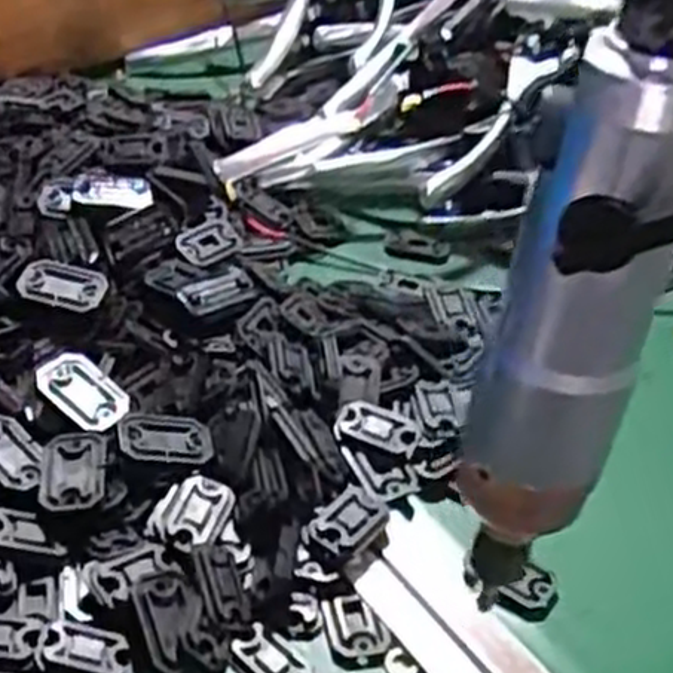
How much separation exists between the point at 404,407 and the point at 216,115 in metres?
0.28

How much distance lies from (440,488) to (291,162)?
0.819 feet

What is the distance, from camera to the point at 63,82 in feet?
2.20

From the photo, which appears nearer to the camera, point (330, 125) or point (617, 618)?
point (617, 618)

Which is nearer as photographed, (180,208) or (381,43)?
(180,208)

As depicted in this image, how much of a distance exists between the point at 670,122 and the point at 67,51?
58.2cm

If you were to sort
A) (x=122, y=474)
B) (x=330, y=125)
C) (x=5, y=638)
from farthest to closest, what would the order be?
1. (x=330, y=125)
2. (x=122, y=474)
3. (x=5, y=638)

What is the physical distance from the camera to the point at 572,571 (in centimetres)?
45.4

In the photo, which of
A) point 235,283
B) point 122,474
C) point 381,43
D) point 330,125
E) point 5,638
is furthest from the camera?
point 381,43

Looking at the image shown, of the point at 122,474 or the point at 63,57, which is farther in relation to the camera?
the point at 63,57

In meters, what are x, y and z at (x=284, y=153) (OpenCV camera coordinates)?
(-0.032, -0.109, 0.637)

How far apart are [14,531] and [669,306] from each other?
1.224ft

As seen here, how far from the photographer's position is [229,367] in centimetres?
49.5

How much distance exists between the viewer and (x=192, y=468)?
1.491 ft

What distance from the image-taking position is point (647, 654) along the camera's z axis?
17.15 inches

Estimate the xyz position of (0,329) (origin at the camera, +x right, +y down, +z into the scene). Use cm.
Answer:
(-15.6, -0.4, 48.1)

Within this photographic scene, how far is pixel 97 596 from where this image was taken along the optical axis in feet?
1.34

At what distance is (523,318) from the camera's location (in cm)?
27.9

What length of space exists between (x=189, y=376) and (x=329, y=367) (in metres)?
0.07

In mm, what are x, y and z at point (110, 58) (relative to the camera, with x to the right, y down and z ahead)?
(-164, -201, 757)

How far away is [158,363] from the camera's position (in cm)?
50.3

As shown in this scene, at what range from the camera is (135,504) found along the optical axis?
1.442ft

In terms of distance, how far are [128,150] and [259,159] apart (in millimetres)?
82
